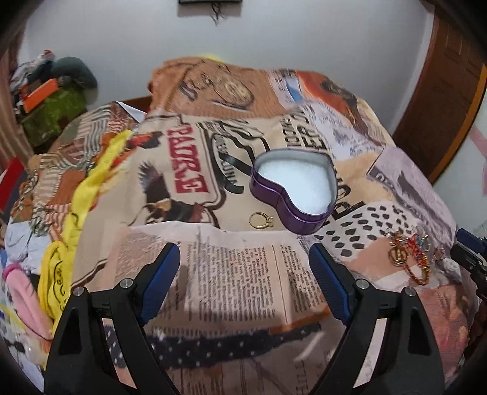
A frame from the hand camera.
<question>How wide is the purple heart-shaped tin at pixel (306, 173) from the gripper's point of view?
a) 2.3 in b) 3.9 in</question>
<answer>b</answer>
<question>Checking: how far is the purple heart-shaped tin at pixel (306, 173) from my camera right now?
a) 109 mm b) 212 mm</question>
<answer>b</answer>
